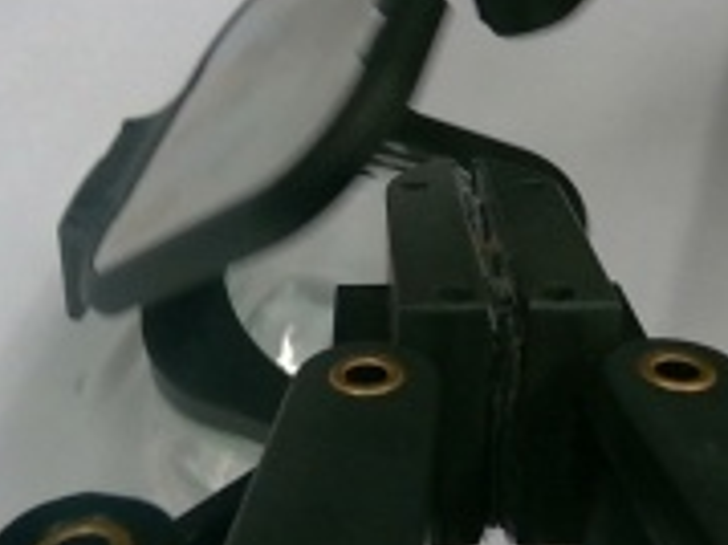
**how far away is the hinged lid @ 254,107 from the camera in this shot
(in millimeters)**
~152 millimeters

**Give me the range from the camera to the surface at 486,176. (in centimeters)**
~12.3 centimeters

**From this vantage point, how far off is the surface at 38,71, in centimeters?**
~27.9 centimeters

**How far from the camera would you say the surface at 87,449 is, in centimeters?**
~22.2 centimeters

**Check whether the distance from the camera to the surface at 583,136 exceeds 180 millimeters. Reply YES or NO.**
YES

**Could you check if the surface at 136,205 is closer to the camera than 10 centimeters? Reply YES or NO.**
NO

